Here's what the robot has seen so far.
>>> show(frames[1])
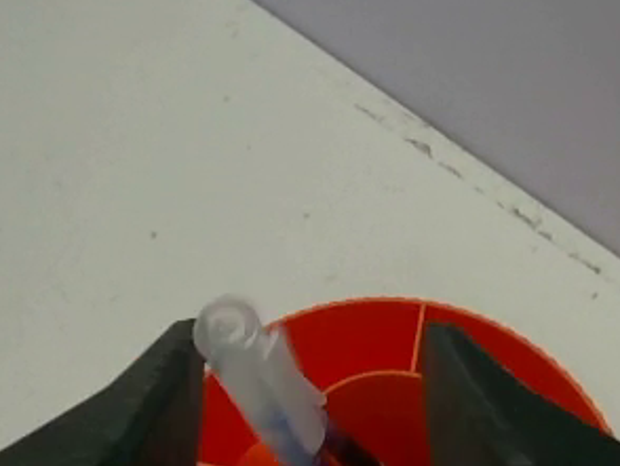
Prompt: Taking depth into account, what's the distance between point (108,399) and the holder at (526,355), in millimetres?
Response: ~199 mm

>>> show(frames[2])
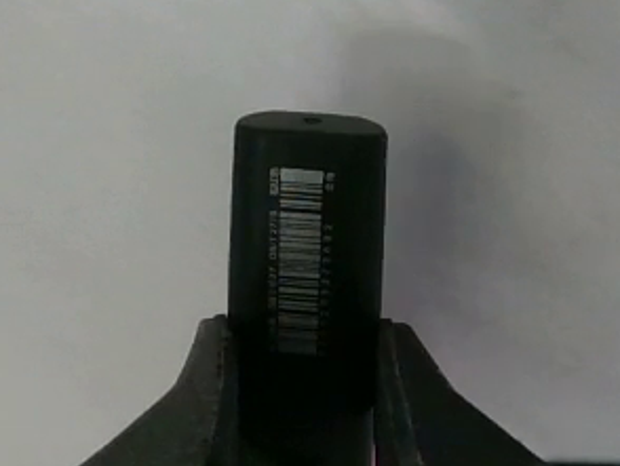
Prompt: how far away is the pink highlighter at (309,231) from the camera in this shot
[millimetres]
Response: ~128 mm

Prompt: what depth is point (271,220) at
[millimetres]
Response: ~128 mm

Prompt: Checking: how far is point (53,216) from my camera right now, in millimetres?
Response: ~210 mm

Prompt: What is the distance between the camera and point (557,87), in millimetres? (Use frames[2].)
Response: ~153 mm

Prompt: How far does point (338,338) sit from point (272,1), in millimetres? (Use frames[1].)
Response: ~315 mm

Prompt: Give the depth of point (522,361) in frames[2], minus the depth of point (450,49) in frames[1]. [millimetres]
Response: -254 mm

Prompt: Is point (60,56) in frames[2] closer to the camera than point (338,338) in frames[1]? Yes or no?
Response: yes

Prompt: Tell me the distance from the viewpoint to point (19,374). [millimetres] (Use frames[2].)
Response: ~238 mm

